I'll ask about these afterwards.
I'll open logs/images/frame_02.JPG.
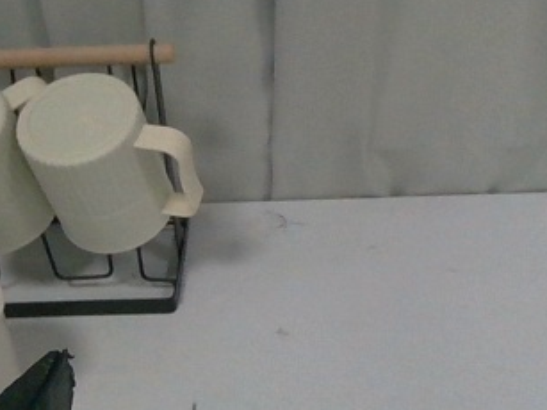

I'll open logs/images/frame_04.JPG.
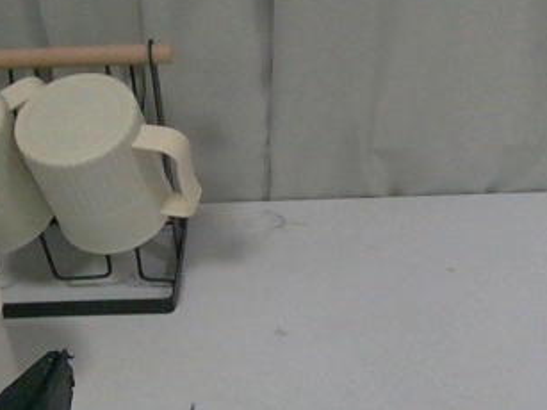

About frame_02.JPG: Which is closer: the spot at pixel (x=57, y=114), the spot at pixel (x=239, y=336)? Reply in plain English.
The nearer one is the spot at pixel (x=57, y=114).
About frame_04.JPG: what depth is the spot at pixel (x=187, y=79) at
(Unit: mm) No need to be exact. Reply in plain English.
Estimated at 553 mm.
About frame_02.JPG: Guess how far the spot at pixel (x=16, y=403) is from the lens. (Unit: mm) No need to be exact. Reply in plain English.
I'd say 85 mm.
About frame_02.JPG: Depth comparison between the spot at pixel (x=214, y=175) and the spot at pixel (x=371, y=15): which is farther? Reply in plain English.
I think the spot at pixel (x=214, y=175).
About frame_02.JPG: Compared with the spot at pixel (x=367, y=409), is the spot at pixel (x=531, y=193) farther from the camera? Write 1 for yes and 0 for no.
1
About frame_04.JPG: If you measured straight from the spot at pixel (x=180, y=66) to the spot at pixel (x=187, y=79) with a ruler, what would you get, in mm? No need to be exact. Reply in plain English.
I get 12 mm.
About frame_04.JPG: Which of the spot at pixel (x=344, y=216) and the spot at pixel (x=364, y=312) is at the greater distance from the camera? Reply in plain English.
The more distant is the spot at pixel (x=344, y=216).
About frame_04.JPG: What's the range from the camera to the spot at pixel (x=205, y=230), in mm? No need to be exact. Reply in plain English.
Somewhere near 601 mm.
